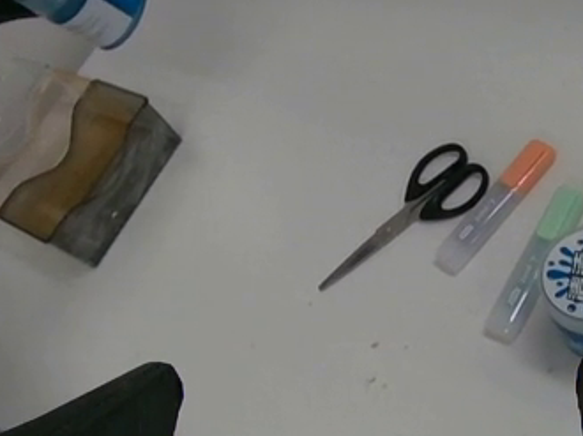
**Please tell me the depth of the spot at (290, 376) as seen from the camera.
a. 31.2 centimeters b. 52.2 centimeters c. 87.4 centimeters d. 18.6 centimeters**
b.

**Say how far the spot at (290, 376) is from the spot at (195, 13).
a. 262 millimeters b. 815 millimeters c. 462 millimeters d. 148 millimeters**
c.

